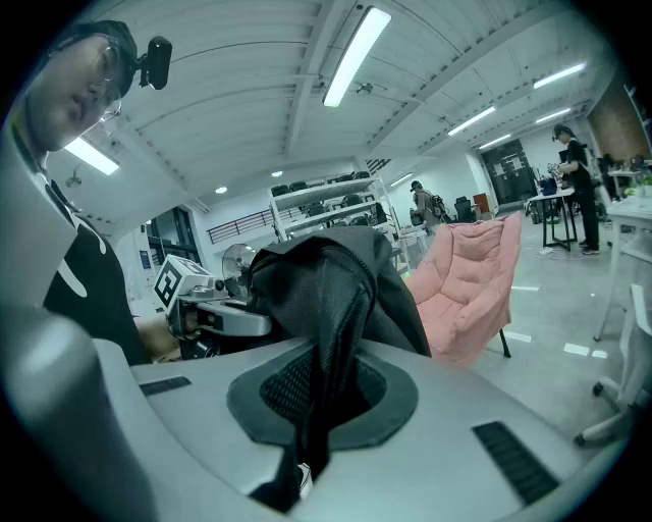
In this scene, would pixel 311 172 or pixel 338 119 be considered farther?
pixel 311 172

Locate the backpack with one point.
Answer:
[331,280]

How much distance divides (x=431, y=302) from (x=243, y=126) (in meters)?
2.972

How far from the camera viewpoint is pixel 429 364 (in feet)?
0.198

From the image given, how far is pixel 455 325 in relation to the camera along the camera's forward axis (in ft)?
1.595

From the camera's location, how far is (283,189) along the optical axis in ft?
7.404

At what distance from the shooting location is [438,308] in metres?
0.836

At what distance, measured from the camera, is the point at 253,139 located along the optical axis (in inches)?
75.57

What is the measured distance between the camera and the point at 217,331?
0.165 m

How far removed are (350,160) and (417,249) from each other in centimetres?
260.9

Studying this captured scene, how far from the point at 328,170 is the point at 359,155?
0.817 meters

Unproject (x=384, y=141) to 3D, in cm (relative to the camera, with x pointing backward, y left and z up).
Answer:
(-285.6, -128.8, 269.6)

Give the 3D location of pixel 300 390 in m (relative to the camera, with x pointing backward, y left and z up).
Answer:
(-0.078, 0.017, -0.081)

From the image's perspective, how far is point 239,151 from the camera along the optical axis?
6.733 feet

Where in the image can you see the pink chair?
(474, 280)

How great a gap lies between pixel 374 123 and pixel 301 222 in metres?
2.546

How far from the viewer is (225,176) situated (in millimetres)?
2477

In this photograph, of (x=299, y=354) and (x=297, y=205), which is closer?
(x=299, y=354)

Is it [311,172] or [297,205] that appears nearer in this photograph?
[297,205]
